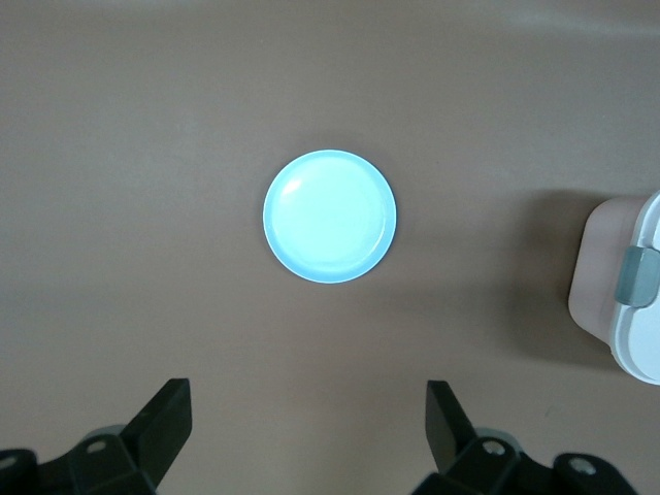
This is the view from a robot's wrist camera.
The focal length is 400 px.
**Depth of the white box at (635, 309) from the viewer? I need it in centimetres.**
About 43.7 cm.

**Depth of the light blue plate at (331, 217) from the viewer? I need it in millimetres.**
About 573 mm.

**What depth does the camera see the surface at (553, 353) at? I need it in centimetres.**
About 60.6 cm.

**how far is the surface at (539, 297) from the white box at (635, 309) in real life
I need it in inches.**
About 6.3 in.

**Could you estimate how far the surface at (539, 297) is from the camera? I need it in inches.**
About 23.4 in.

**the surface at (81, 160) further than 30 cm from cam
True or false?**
True.

